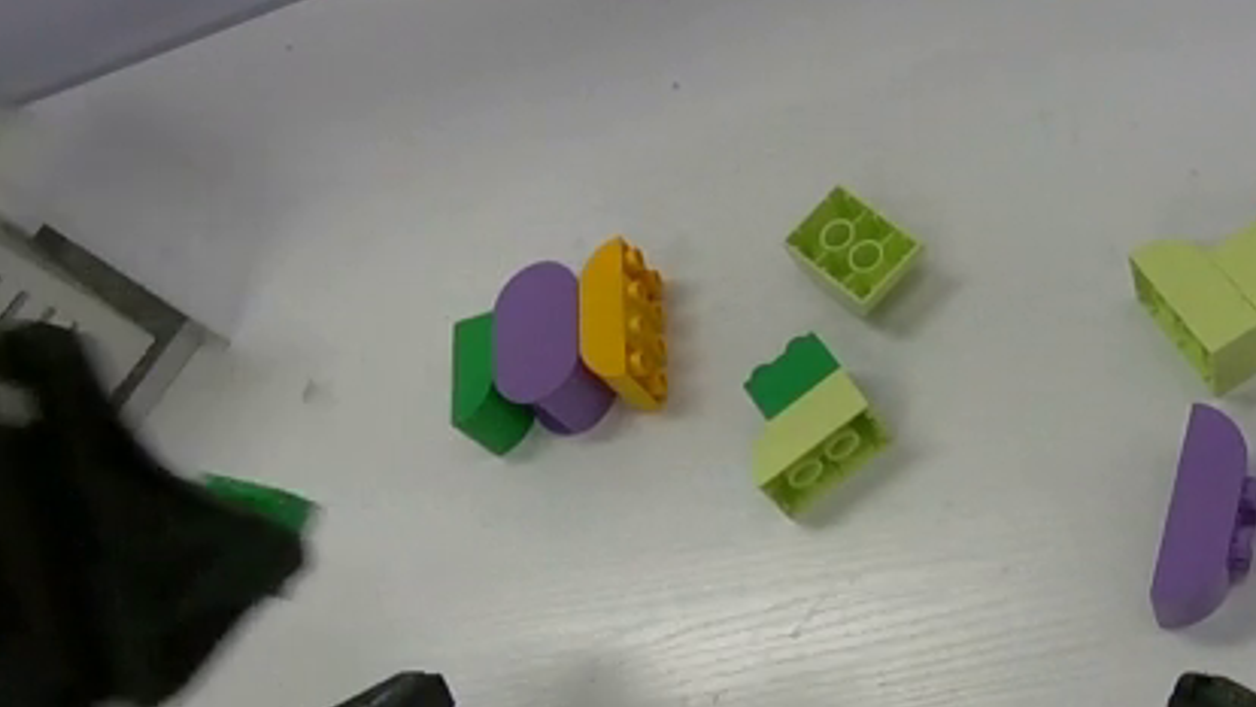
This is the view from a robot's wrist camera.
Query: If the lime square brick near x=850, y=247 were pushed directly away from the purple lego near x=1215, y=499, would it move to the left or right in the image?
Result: left
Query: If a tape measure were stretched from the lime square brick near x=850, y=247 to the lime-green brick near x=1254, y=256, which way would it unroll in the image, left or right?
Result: right
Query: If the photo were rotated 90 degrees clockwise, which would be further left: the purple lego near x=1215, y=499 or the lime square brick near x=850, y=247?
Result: the purple lego
